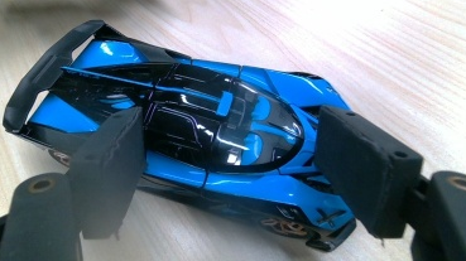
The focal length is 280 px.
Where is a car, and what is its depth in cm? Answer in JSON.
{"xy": [230, 114], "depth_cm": 10.5}
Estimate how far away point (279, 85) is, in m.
0.120
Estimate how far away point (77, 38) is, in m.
0.133
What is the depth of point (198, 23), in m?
0.188
